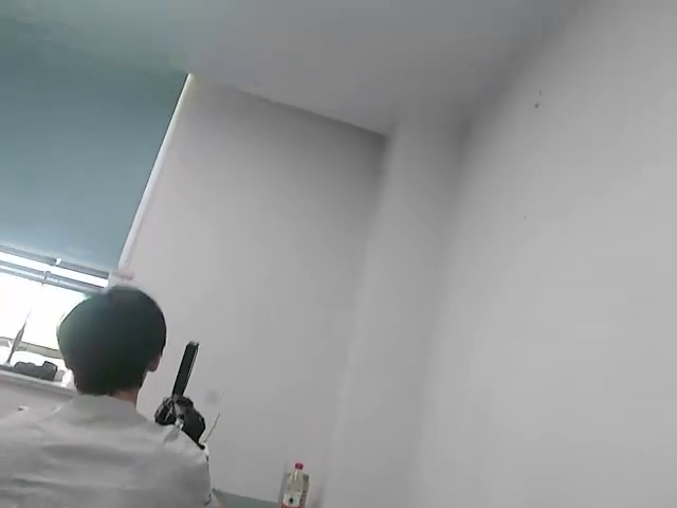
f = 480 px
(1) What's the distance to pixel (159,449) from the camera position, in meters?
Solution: 0.71
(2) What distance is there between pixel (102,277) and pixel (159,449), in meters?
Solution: 1.72
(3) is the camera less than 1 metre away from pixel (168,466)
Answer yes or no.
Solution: Yes
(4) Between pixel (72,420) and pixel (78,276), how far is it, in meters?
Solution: 1.71
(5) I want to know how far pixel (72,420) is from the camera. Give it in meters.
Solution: 0.70
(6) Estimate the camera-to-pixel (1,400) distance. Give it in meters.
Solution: 1.88
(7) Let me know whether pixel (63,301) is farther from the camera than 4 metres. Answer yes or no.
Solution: No
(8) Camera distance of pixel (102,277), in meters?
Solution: 2.21
